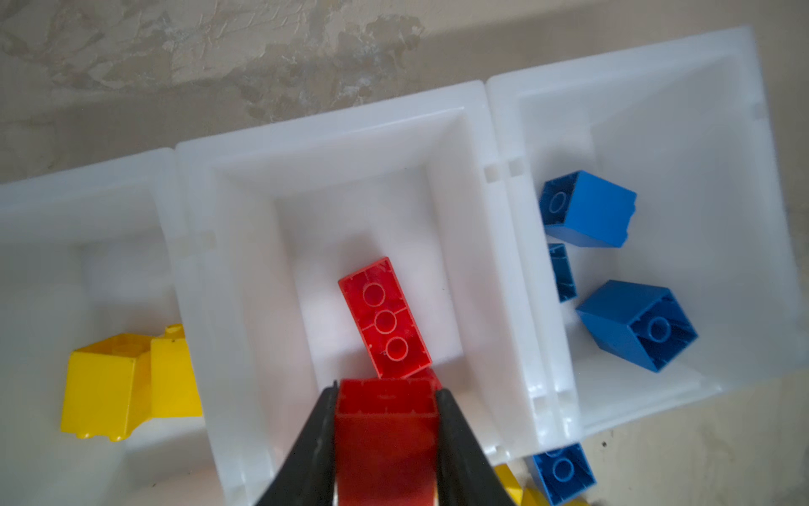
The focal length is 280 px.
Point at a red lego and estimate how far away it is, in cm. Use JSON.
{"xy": [372, 290], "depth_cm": 16.4}
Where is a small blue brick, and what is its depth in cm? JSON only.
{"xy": [633, 317], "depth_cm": 15.6}
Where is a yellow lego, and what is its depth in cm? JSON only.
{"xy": [108, 391], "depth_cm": 14.0}
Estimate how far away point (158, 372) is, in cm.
14.2
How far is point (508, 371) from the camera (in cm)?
12.0
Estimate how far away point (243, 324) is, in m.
0.101
